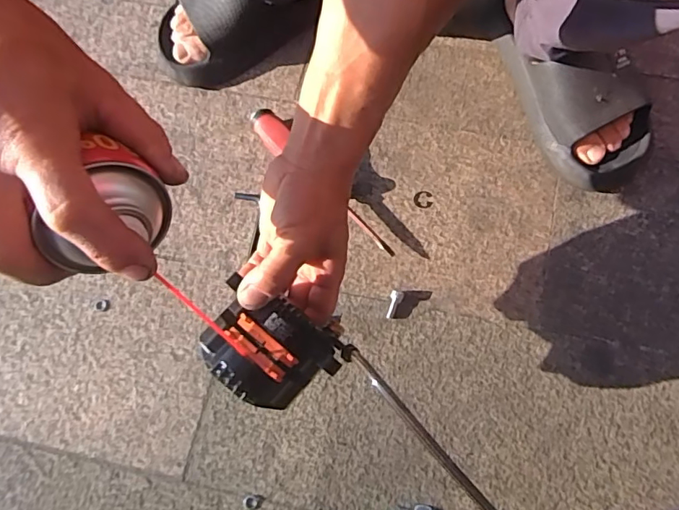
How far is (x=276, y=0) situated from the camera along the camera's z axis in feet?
1.732

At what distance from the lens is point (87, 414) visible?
0.508 m

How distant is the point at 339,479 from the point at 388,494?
46 millimetres

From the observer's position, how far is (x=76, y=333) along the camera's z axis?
0.534 m

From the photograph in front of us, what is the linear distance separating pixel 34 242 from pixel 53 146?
50 millimetres

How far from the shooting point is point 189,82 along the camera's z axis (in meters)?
0.590

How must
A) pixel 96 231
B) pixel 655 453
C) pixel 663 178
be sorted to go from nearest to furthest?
pixel 96 231
pixel 655 453
pixel 663 178

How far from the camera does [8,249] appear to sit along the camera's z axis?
0.239 metres

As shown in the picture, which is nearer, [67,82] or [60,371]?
[67,82]

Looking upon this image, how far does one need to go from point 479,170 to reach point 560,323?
7.07 inches

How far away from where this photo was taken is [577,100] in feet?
1.527

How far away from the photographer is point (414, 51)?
32.5 centimetres

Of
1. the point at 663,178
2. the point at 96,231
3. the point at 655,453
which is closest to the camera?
the point at 96,231

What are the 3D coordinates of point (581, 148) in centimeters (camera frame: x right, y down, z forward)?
(24.8, -10.8, 48.9)

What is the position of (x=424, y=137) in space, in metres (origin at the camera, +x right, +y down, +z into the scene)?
(0.095, -0.128, 0.544)

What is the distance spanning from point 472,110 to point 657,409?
0.356 metres

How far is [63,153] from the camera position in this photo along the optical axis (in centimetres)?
22.7

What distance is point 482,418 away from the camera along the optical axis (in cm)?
45.2

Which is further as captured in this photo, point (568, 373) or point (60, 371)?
point (60, 371)

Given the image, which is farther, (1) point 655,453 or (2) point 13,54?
(1) point 655,453

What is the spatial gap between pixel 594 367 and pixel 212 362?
344 mm

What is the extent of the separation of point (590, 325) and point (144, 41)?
23.26 inches

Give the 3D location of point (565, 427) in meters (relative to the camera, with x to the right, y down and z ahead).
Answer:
(0.210, 0.160, 0.438)
